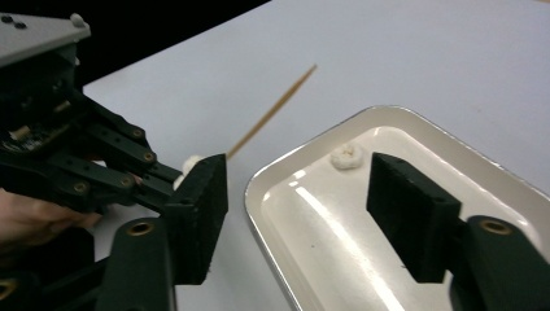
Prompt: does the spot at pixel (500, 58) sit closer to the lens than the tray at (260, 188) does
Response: No.

